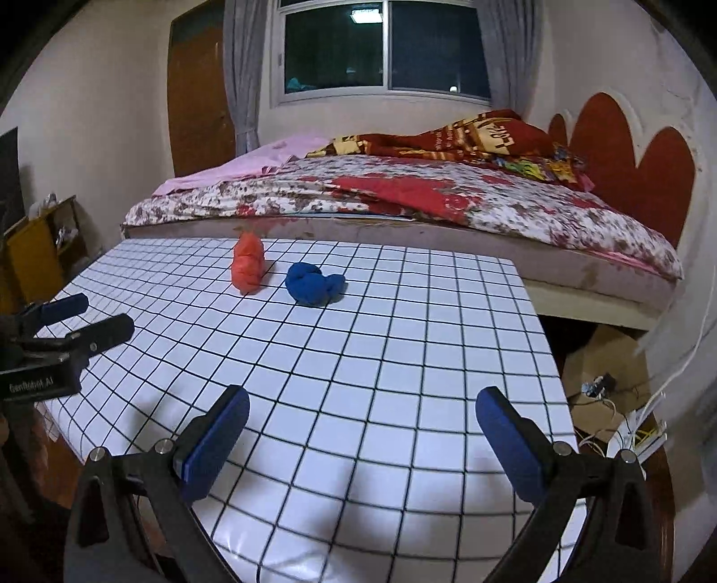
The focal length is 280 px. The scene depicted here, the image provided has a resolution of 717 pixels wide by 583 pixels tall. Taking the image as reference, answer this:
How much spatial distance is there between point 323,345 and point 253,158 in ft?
4.041

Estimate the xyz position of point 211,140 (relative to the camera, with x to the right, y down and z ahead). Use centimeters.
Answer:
(-127.6, -144.9, 178.0)

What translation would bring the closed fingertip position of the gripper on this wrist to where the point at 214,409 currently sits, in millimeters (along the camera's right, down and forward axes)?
(-56, 1, -41)

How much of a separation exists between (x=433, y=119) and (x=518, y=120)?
64.4 centimetres

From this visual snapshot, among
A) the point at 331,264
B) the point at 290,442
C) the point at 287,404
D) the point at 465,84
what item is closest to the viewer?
the point at 290,442

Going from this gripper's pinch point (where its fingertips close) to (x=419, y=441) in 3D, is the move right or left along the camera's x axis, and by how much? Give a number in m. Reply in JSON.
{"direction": "right", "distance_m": 0.050}

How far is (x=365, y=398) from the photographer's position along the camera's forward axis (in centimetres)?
25.5

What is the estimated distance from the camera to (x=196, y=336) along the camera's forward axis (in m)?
0.328

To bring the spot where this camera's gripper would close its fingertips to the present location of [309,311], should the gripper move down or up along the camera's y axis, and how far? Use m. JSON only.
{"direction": "up", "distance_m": 0.033}

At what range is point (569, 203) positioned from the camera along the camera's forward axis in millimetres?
674

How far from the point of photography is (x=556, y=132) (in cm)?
115.0

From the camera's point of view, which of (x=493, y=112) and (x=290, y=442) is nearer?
(x=290, y=442)

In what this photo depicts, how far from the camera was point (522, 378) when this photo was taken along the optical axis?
0.259 metres

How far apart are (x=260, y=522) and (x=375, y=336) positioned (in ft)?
0.774

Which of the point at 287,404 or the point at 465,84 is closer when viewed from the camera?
the point at 287,404

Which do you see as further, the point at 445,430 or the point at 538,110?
the point at 538,110

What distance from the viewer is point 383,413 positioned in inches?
9.51

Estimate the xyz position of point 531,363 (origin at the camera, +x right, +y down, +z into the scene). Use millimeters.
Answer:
(200, 63, 274)

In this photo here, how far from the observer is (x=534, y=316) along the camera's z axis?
0.340 m

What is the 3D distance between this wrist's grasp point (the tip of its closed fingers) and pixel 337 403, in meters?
0.136

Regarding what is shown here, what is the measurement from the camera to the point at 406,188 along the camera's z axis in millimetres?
573

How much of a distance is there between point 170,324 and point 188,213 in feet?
1.494

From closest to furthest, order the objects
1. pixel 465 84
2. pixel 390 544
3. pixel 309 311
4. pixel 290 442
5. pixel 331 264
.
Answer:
1. pixel 390 544
2. pixel 290 442
3. pixel 309 311
4. pixel 331 264
5. pixel 465 84

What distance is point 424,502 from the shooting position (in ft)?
0.557

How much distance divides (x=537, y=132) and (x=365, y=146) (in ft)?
2.956

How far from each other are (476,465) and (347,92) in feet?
7.150

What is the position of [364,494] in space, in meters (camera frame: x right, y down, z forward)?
(0.003, 0.144, 0.179)
